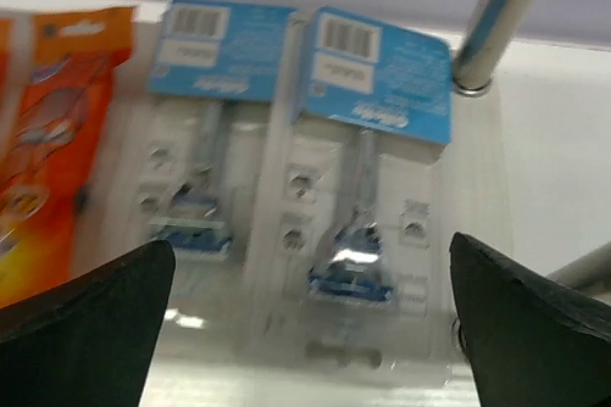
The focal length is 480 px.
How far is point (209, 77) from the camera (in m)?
0.264
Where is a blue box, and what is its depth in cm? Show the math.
Position in the image: (220, 49)
Edges: (158, 44), (280, 55)
Size in the image = √((280 - 158)² + (55 - 44)²) = 122 px
Real size ≈ 6.9 cm
Depth = focal length × real size / size in the image = 480 × 6.9 / 122 = 27.1 cm
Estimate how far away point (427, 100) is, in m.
0.256
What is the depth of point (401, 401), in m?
0.280
